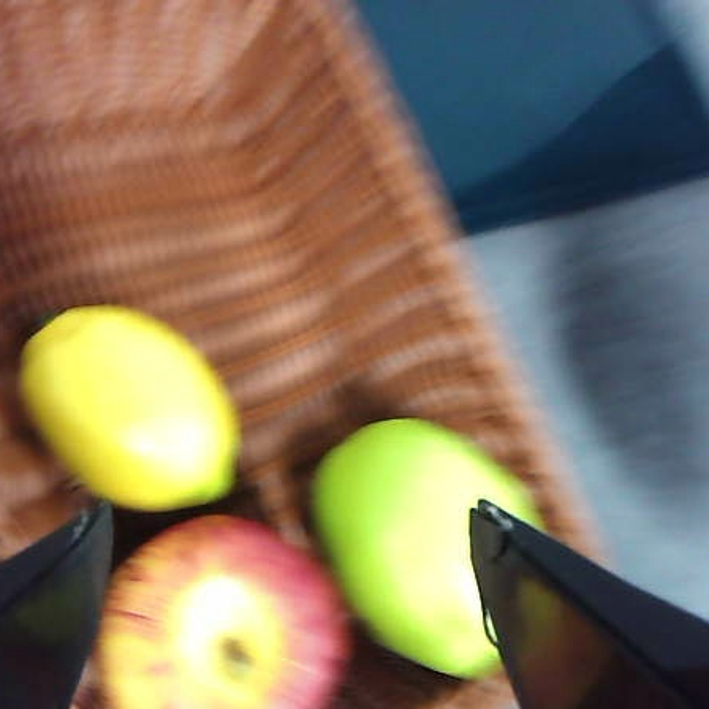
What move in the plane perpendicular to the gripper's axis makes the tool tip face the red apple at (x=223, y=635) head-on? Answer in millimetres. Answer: 21 millimeters left, 70 millimeters down.
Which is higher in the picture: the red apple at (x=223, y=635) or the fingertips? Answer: The fingertips.
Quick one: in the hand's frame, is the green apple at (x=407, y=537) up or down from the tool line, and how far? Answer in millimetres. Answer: 57 millimeters down.
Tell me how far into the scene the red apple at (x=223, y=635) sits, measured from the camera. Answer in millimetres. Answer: 207 millimeters.
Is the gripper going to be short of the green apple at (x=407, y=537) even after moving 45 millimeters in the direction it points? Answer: Yes.
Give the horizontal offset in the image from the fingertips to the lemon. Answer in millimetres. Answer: 54 millimeters left.
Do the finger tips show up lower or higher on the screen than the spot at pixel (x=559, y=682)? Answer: Higher.
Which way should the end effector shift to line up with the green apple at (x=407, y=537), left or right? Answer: Right.
